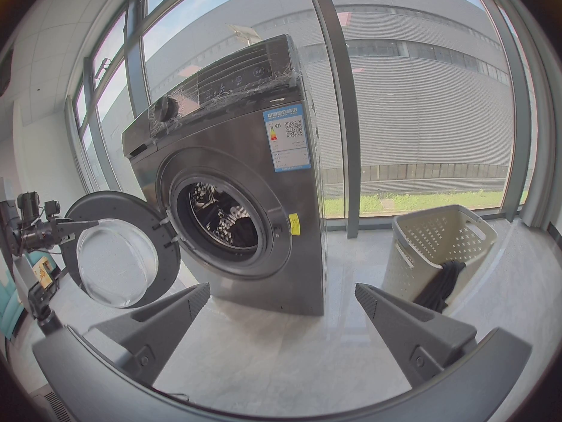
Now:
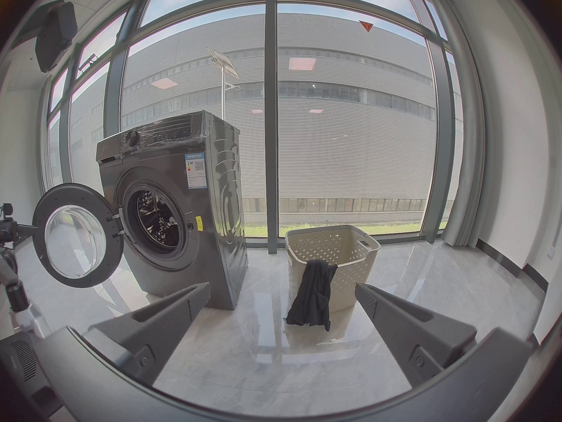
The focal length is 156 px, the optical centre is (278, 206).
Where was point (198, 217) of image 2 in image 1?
[292, 215]
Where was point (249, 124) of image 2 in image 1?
[312, 81]
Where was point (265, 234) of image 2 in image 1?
[341, 214]
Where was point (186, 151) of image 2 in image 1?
[266, 105]
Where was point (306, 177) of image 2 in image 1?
[390, 142]
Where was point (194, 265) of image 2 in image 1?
[280, 275]
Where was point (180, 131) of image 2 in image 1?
[248, 72]
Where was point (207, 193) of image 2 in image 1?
[311, 175]
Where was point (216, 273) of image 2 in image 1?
[311, 282]
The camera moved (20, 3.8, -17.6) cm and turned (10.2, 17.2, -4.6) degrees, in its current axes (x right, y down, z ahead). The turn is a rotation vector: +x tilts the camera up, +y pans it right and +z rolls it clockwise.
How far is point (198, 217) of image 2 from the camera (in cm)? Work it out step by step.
Same point in image 1: (292, 215)
Lens distortion: too large to triangulate
Depth: about 49.3 cm
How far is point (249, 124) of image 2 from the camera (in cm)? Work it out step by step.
Same point in image 1: (312, 81)
Lens distortion: too large to triangulate
Depth: about 99.1 cm
